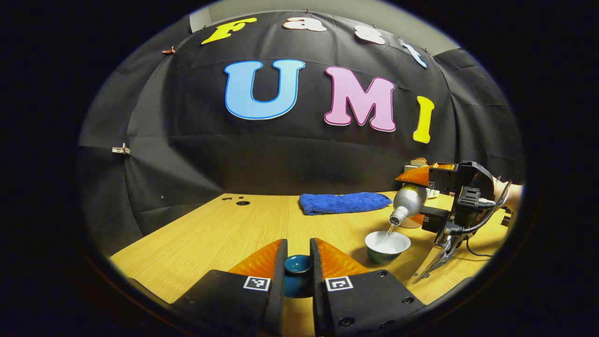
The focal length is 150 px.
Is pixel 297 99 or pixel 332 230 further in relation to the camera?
pixel 297 99

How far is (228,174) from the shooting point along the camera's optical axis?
0.599 metres

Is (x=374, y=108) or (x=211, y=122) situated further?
(x=374, y=108)

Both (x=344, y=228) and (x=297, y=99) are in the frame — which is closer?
(x=344, y=228)

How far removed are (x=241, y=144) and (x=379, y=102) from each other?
65.5 cm

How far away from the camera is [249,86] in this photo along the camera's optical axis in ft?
1.568

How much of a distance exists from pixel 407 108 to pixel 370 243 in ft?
2.588

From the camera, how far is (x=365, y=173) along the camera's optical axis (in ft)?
2.154

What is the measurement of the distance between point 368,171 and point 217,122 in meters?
0.710

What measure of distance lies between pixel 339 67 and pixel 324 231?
0.731m

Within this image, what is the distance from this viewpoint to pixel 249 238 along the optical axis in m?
0.279

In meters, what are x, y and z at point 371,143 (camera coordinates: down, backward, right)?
(-0.151, -0.615, 0.340)

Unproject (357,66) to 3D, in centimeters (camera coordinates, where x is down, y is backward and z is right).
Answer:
(-57.7, -50.3, 28.9)

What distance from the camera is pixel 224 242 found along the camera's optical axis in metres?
0.247

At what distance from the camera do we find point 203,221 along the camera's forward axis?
1.072 ft

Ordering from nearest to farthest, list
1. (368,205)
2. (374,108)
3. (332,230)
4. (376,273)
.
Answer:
(376,273)
(332,230)
(368,205)
(374,108)

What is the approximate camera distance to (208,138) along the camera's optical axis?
52.8 centimetres

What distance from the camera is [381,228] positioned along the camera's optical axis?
0.330m

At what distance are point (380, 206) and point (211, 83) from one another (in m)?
0.878

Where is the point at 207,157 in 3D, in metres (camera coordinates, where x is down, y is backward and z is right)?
(-0.071, -0.556, -0.385)

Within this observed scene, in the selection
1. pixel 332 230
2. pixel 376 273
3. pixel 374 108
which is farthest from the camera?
pixel 374 108

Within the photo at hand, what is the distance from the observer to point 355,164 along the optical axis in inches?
25.15

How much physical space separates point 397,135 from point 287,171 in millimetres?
576
